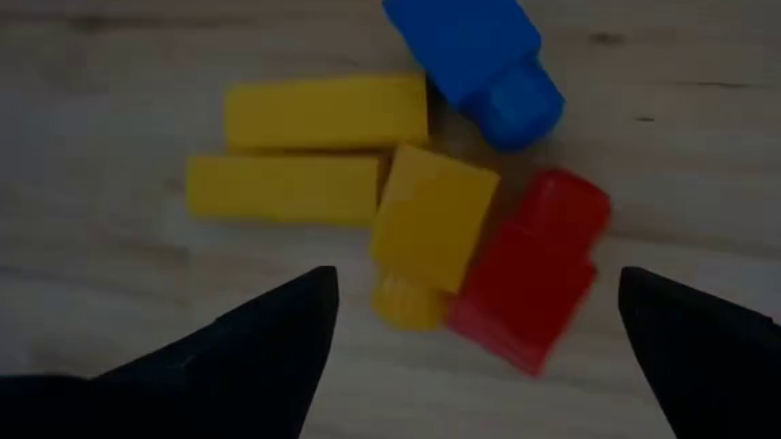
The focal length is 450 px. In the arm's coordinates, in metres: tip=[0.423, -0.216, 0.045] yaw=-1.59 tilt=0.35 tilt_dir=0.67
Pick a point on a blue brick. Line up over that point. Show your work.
Blue brick: at (469, 49)
Where the gripper would land: (493, 263)
Offset right in the picture ~ -0.007 m
Offset up in the picture ~ 0.061 m
Picture right, in the arm's axes = (cos(yaw), sin(yaw)) = (cos(-1.59), sin(-1.59)) = (-0.019, -1.000)
Picture up, in the arm's axes = (-sin(yaw), cos(yaw)) = (1.000, -0.019)
Move = offset right * picture right + offset up * picture up = -0.007 * (-0.019, -1.000) + 0.061 * (1.000, -0.019) = (0.061, 0.006) m
Goal = tip + move = (0.423, -0.216) + (0.061, 0.006) = (0.484, -0.210) m
Distance to move = sqrt(0.061**2 + 0.006**2) = 0.061 m
Lined up to begin with (within 0.02 m)? 0.061 >= 0.02, so no
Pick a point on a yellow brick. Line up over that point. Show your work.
Yellow brick: at (430, 226)
Where the gripper would land: (493, 263)
Offset right in the picture ~ -0.019 m
Offset up in the picture ~ 0.010 m
Picture right, in the arm's axes = (cos(yaw), sin(yaw)) = (cos(-1.59), sin(-1.59)) = (-0.019, -1.000)
Picture up, in the arm's axes = (-sin(yaw), cos(yaw)) = (1.000, -0.019)
Move = offset right * picture right + offset up * picture up = -0.019 * (-0.019, -1.000) + 0.010 * (1.000, -0.019) = (0.010, 0.019) m
Goal = tip + move = (0.423, -0.216) + (0.010, 0.019) = (0.433, -0.197) m
Distance to move = sqrt(0.010**2 + 0.019**2) = 0.021 m
Lined up to begin with (within 0.02 m)? 0.021 >= 0.02, so no
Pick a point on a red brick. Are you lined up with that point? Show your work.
Red brick: at (530, 267)
Where the gripper would land: (493, 263)
Offset right in the picture ~ 0.011 m
Offset up in the picture ~ -0.001 m
Picture right, in the arm's axes = (cos(yaw), sin(yaw)) = (cos(-1.59), sin(-1.59)) = (-0.019, -1.000)
Picture up, in the arm's axes = (-sin(yaw), cos(yaw)) = (1.000, -0.019)
Move = offset right * picture right + offset up * picture up = 0.011 * (-0.019, -1.000) + (-0.001) * (1.000, -0.019) = (-0.001, -0.011) m
Goal = tip + move = (0.423, -0.216) + (-0.001, -0.011) = (0.422, -0.227) m
Distance to move = sqrt((-0.001)**2 + (-0.011)**2) = 0.011 m
Lined up (within 0.02 m)? 0.011 < 0.02, so yes
